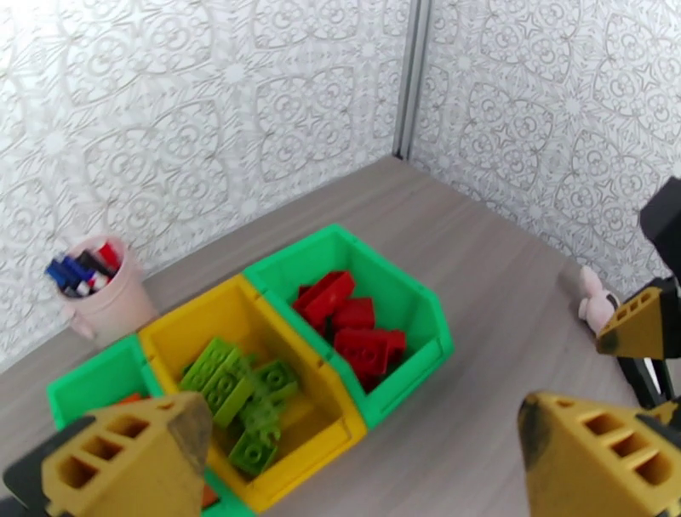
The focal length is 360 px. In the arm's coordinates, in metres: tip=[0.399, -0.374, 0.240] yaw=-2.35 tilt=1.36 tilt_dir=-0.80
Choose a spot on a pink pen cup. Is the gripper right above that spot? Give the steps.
Pink pen cup: pixel (106, 298)
Going straight down, the gripper lands at: (337, 511)
Gap right in the image ≈ -0.215 m
Gap up in the image ≈ 0.129 m
Image right, in the arm's axes = (cos(yaw), sin(yaw)) = (cos(-2.35), sin(-2.35)) = (-0.703, -0.711)
Image up, in the arm's axes = (-sin(yaw), cos(yaw)) = (0.711, -0.703)
Move = gap right * image right + gap up * image up = -0.215 * (-0.703, -0.711) + 0.129 * (0.711, -0.703) = (0.243, 0.062) m
Target = tip + move = (0.399, -0.374) + (0.243, 0.062) = (0.642, -0.312) m
Length of the move = sqrt(0.243^2 + 0.062^2) = 0.251 m
Lined up (within 0.02 m)? 0.251 >= 0.02, so no
